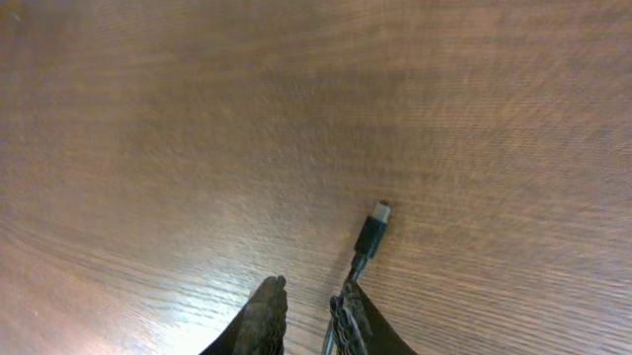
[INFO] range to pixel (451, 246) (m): 0.14
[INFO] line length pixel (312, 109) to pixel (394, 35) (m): 0.05
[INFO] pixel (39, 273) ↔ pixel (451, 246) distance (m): 0.42
